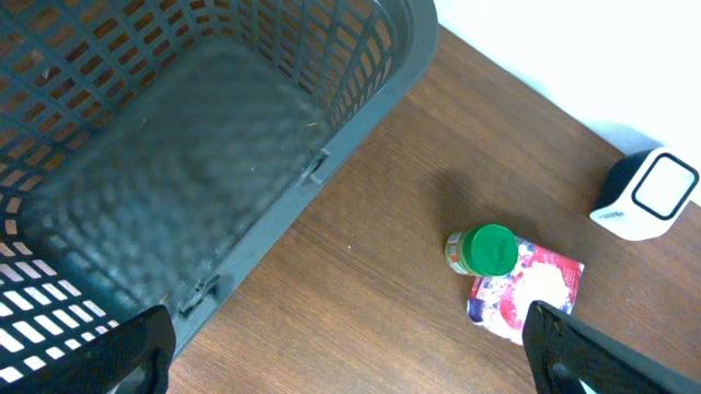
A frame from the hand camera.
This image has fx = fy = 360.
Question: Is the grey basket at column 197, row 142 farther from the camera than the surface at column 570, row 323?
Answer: Yep

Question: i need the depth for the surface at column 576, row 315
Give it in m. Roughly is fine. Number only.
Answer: 0.54

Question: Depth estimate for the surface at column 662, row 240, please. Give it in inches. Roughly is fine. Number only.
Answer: 23

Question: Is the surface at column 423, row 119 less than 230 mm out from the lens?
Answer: Nope

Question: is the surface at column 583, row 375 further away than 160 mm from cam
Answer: Nope

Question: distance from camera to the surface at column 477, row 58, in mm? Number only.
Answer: 595

